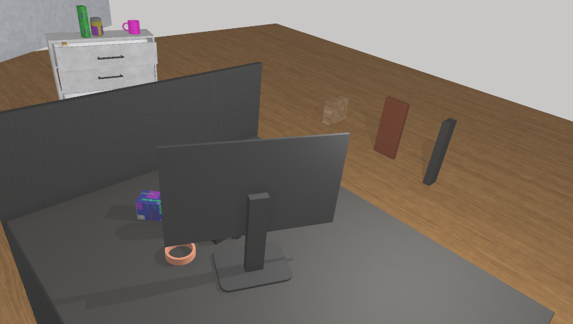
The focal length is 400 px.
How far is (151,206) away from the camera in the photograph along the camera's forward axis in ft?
4.37

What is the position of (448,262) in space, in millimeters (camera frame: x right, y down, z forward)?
(537, 335, 1322)

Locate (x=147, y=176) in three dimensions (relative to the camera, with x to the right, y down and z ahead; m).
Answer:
(-0.551, 0.058, 1.580)

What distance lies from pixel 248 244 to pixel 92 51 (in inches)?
76.97

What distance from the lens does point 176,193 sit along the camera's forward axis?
1.00 metres

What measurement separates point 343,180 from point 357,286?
1.74m

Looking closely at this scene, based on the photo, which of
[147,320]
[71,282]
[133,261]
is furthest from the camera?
[133,261]

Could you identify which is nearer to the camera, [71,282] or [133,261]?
[71,282]

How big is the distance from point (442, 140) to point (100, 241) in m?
2.28

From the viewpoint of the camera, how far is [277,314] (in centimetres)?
108.6

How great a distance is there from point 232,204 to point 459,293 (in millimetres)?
742

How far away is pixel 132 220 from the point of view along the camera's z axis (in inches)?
53.24

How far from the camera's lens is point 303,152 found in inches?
41.66

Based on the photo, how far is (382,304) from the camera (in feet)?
3.77

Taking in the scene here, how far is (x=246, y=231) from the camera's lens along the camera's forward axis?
111.9cm

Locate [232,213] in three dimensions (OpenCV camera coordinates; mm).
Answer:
(-149, 141, 1089)

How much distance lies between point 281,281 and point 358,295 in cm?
22.9

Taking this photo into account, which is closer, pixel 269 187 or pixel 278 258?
pixel 269 187

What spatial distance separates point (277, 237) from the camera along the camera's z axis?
1.35 m

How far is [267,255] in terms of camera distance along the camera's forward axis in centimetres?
125.8

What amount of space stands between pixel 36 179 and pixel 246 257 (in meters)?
0.75

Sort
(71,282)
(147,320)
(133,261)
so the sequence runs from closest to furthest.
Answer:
(147,320), (71,282), (133,261)
